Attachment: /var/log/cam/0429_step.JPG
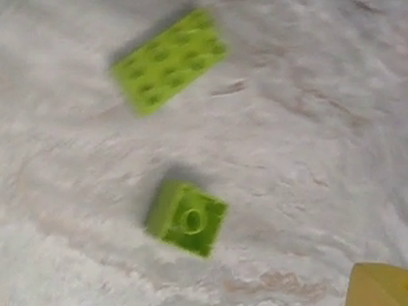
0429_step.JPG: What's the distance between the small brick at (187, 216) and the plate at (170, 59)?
0.083 m
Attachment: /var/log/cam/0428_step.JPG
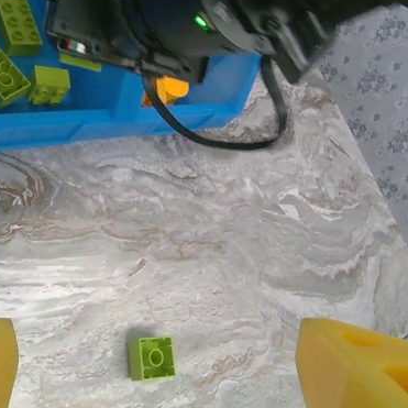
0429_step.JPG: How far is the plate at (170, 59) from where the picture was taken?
0.280 m
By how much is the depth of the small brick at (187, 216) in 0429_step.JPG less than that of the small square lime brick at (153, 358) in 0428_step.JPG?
0.079 m
